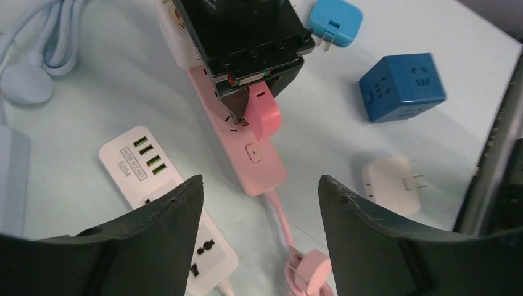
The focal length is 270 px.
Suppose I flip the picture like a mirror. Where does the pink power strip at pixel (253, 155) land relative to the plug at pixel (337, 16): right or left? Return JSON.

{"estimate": "right"}

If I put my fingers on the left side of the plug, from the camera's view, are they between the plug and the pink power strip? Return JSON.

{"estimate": "yes"}

